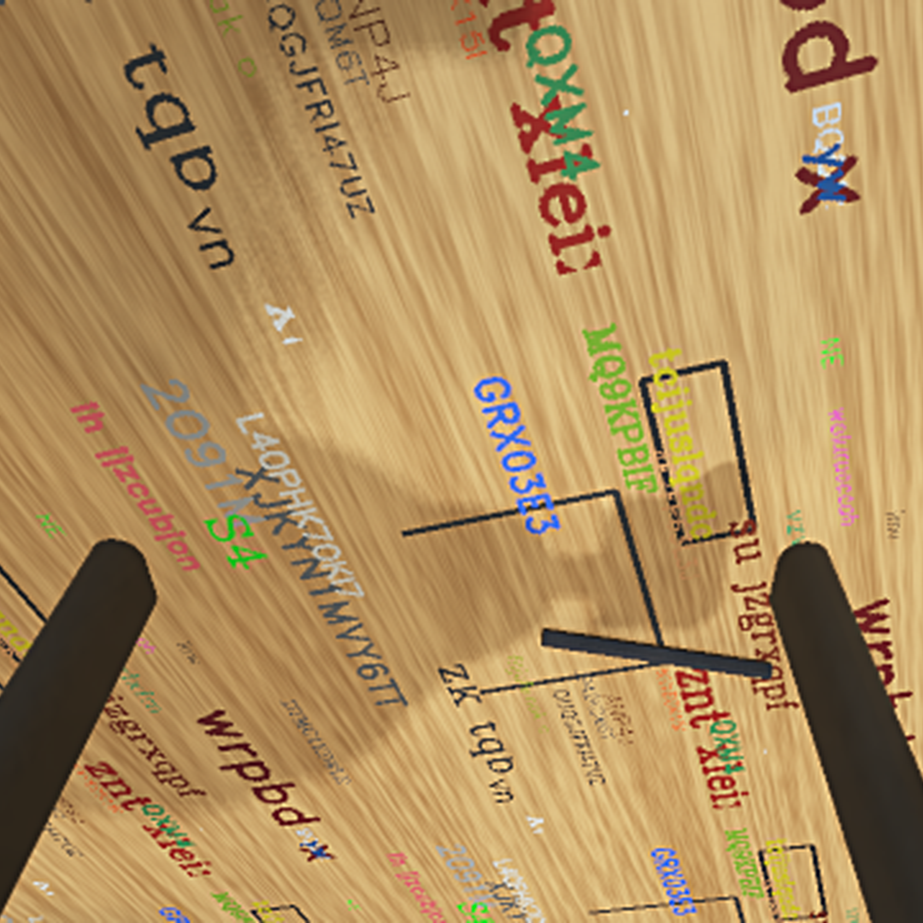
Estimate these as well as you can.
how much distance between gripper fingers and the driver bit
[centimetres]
Around 6.6 centimeters.
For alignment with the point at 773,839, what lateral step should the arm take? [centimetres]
Right by 7.4 centimeters.
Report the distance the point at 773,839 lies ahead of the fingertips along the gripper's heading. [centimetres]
Around 2.9 centimeters.
